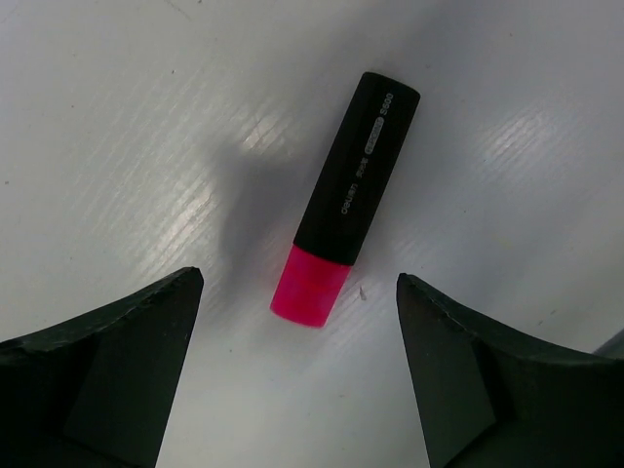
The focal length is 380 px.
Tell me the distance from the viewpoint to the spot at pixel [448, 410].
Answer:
93 mm
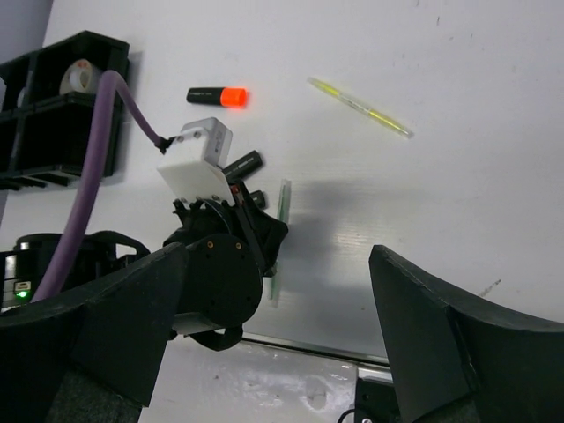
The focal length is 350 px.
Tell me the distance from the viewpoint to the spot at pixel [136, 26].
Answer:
634 mm
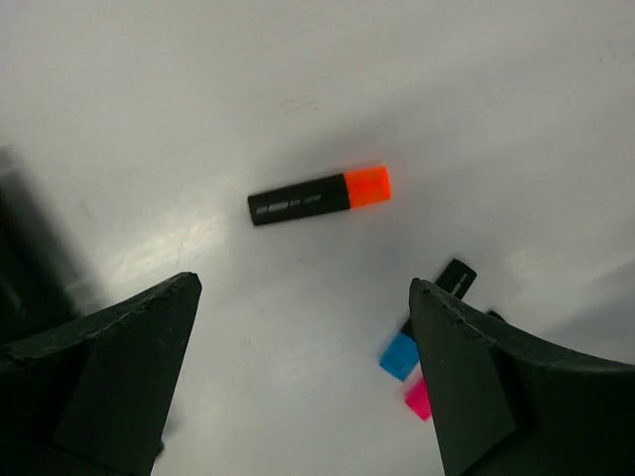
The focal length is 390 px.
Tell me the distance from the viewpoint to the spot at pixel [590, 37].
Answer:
306 mm
